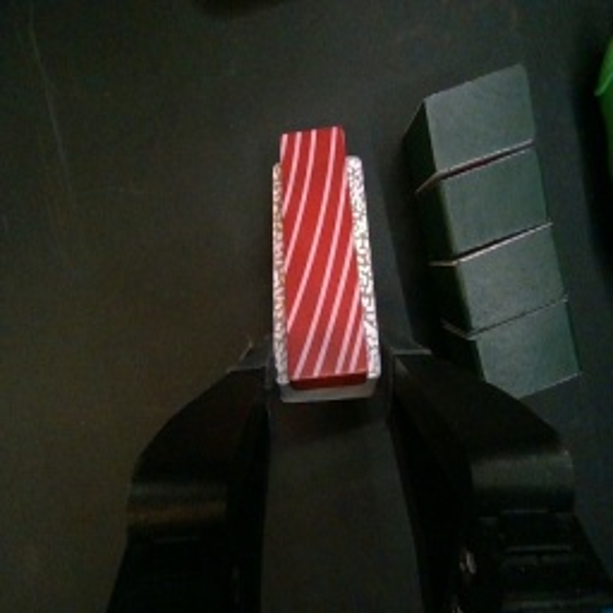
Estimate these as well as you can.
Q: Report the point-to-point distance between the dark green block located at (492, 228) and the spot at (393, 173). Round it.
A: 0.06 m.
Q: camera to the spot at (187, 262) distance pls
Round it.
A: 0.19 m.
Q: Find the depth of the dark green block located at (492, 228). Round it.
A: 0.14 m.
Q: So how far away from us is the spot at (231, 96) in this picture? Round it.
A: 0.19 m.
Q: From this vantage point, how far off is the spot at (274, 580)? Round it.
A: 0.19 m.
